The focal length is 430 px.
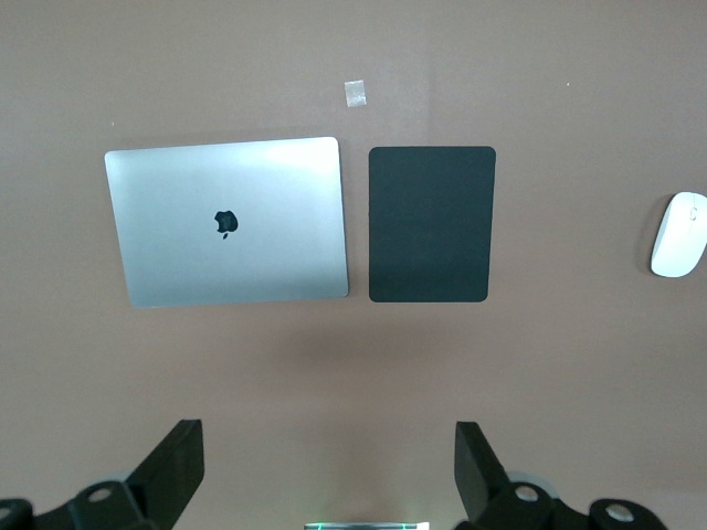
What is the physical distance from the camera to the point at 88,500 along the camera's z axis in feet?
0.333

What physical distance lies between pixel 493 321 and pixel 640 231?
22.8cm

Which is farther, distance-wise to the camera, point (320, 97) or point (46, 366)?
point (46, 366)

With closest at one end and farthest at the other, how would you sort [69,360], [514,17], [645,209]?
[514,17], [645,209], [69,360]

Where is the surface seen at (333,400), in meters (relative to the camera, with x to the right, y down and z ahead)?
(-0.035, 0.191, 0.626)

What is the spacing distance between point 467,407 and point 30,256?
0.654 metres

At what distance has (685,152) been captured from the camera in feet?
1.792

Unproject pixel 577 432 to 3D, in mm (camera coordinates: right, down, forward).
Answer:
(328, 242, 633)

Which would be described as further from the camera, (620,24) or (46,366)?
(46,366)

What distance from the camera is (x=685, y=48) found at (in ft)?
1.704

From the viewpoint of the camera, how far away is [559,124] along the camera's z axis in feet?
1.773

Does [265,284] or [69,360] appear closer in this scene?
[265,284]

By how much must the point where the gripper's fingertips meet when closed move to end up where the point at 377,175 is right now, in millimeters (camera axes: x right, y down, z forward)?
(37, -185, 392)

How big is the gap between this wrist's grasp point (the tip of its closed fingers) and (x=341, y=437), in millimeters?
511

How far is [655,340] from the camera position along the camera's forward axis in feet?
1.971

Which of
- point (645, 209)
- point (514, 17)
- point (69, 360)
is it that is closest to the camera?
point (514, 17)

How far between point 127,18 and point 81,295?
0.369 m

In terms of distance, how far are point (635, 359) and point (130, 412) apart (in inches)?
29.22

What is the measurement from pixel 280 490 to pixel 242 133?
532 millimetres

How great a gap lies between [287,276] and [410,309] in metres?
0.174

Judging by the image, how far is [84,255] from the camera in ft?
1.919

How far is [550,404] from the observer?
2.046ft

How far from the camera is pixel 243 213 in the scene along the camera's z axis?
1.827 feet

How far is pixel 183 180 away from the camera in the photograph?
1.805 ft

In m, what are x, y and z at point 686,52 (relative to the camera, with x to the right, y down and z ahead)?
(0.403, -0.266, 0.520)

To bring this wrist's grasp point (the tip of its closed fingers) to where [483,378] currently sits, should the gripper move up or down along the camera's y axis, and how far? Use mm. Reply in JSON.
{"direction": "down", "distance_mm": 94}

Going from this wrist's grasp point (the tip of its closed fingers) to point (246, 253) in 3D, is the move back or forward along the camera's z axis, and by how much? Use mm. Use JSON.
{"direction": "forward", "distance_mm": 404}
